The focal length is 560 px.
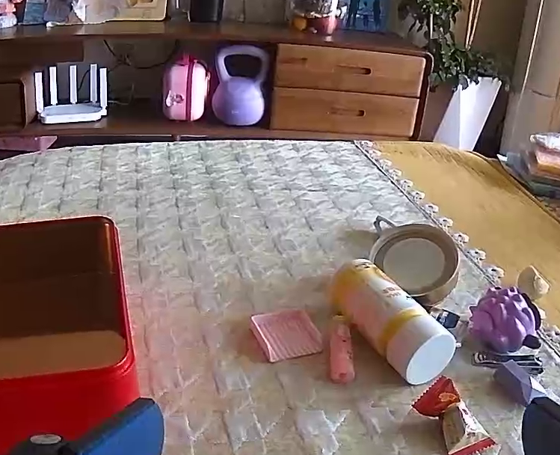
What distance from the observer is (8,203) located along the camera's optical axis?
572 millimetres

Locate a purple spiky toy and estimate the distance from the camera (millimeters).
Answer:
[503, 318], 391 millimeters

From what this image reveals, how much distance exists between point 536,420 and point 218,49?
6.045 ft

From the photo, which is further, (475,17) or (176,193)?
(475,17)

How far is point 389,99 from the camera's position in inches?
72.56

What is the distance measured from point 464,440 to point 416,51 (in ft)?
5.479

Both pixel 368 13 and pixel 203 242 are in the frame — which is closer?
pixel 203 242

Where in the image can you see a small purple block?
(517, 381)

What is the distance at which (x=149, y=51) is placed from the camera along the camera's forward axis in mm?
2026

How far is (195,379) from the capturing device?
0.368 meters

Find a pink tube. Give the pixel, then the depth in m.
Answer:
(339, 358), 0.377 m

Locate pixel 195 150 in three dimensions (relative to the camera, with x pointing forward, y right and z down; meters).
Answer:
(0.741, -0.114, -0.104)

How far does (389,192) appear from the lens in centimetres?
67.1

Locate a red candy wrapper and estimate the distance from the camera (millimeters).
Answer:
[451,417], 327 millimeters

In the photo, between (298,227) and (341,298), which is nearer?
(341,298)

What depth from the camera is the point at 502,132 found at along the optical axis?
2.150m

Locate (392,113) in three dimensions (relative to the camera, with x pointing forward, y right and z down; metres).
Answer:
(1.866, 0.379, -0.394)

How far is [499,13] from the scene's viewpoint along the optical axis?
1.877 metres

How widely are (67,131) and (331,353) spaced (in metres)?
1.668

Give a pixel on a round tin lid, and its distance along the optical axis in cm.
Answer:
[416, 266], 46.2 cm

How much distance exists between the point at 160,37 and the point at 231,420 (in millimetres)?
1603

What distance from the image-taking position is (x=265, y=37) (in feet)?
5.740
